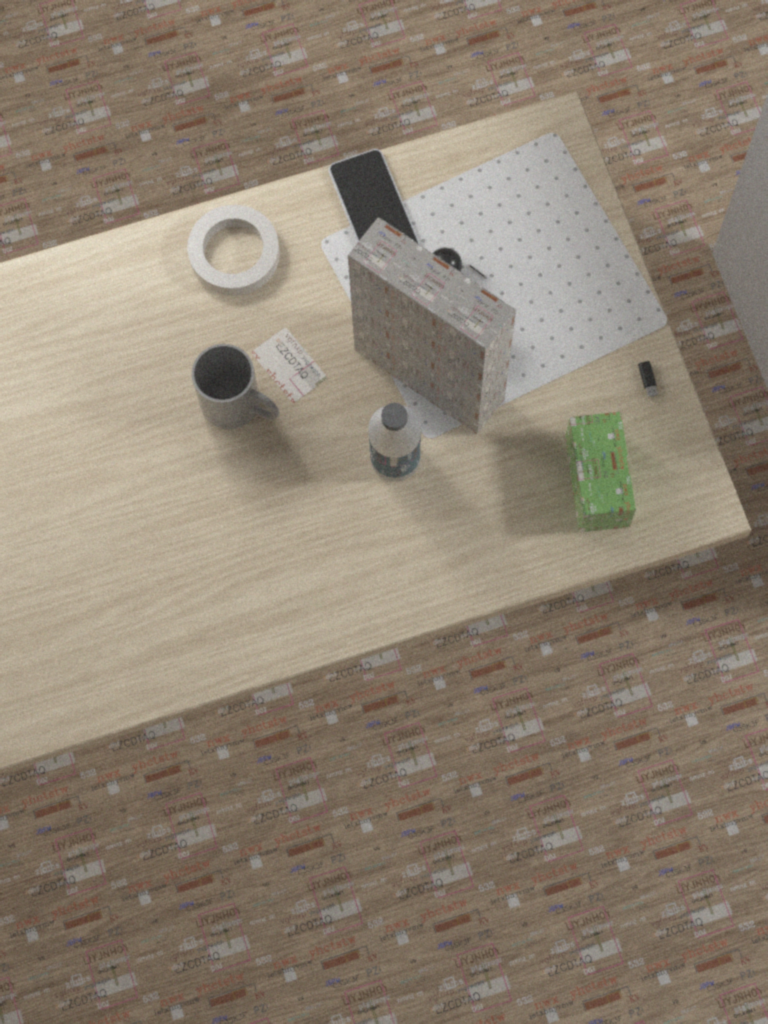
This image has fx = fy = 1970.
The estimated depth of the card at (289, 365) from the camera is 2.4 meters.
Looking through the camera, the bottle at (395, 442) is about 2.3 meters away.
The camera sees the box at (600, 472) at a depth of 2.3 meters.
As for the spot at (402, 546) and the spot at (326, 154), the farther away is the spot at (326, 154).
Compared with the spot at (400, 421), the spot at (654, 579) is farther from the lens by 0.9 meters.
